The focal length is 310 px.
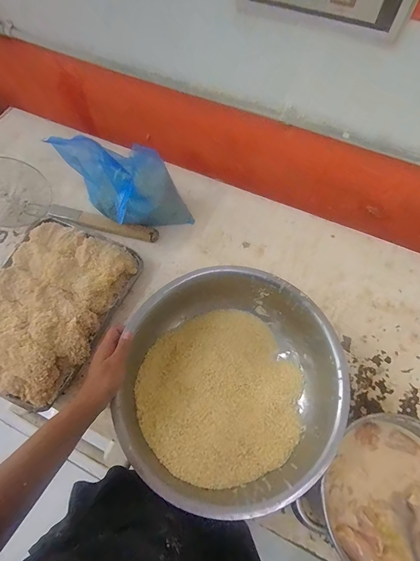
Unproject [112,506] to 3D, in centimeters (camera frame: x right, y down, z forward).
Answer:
(-13.2, 30.6, 41.4)

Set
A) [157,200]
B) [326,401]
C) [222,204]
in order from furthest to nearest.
[222,204] > [157,200] > [326,401]

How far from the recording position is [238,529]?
0.574m

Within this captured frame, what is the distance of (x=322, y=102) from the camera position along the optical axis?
690 mm

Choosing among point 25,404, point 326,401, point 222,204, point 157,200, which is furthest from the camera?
point 222,204

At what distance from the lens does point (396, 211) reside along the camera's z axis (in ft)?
2.870

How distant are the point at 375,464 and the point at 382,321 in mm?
296

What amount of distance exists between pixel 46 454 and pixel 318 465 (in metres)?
0.386

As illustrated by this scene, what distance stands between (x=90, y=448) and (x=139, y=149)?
59.6cm

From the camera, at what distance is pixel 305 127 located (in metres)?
0.728

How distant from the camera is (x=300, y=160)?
2.877 feet

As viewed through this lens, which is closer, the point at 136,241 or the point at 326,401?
the point at 326,401

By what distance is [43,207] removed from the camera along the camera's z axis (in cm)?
81.4

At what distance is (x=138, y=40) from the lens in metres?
1.060

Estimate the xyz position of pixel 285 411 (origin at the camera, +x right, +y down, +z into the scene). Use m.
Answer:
(0.142, 0.247, 0.575)

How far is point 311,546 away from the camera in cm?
51.6

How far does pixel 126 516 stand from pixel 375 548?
1.190 ft

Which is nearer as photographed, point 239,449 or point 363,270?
point 239,449

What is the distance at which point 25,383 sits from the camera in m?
0.550

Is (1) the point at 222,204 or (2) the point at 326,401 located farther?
(1) the point at 222,204

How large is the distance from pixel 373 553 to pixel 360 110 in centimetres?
79.7

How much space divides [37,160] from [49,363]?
2.137 feet

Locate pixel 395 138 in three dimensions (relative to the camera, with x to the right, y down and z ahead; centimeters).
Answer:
(40.3, -30.8, 66.5)
